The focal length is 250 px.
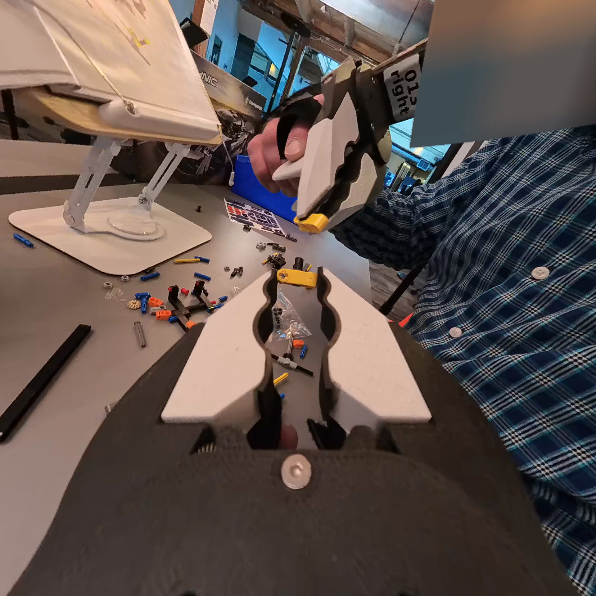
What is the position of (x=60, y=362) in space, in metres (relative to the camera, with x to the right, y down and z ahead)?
(-0.189, 0.051, 0.199)

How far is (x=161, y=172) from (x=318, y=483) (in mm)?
500

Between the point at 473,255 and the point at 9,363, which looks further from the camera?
the point at 473,255

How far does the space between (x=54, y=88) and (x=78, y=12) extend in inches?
3.80

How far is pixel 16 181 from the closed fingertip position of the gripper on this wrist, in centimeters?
49.4

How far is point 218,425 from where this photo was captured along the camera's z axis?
2.45 inches

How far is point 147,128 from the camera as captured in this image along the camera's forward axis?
268 millimetres

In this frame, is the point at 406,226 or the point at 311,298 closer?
the point at 406,226

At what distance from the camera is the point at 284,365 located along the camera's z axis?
0.986 feet

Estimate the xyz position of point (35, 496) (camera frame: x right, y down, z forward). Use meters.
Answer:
(-0.152, 0.116, 0.145)

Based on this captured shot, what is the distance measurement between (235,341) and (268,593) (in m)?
0.06

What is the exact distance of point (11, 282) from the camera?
9.57 inches

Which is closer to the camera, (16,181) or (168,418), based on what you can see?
(168,418)

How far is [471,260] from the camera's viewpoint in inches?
10.55

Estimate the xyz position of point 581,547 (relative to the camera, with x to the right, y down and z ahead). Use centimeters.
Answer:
(17.7, 15.6, 15.6)

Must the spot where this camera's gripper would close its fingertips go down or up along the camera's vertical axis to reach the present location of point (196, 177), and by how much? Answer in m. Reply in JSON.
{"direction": "up", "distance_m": 0.309}

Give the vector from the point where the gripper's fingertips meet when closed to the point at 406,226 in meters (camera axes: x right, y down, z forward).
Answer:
(0.163, -0.092, 0.224)

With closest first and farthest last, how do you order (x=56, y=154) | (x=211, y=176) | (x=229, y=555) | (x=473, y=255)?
(x=229, y=555) < (x=473, y=255) < (x=56, y=154) < (x=211, y=176)

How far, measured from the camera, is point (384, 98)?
21.5 cm

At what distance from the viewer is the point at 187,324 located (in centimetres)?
27.6

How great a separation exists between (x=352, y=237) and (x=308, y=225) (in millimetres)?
253

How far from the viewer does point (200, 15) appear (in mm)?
3295

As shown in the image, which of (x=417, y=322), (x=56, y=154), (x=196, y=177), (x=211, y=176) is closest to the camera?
(x=417, y=322)

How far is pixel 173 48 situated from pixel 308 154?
37.2 centimetres

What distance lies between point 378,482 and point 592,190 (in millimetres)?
273

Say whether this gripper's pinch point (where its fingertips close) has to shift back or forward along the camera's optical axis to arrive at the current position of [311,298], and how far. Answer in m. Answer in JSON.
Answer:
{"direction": "forward", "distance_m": 0.308}

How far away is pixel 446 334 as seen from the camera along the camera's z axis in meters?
0.26
